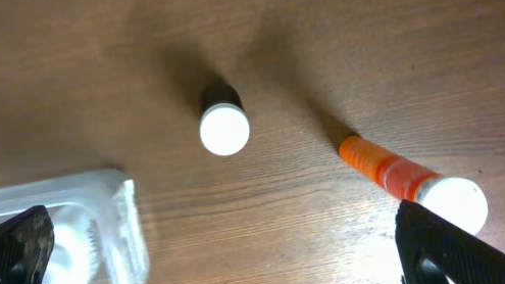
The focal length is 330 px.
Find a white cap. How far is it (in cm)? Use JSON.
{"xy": [224, 121], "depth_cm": 19.8}
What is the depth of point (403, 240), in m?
0.09
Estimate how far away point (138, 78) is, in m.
0.31
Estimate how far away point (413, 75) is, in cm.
30.4
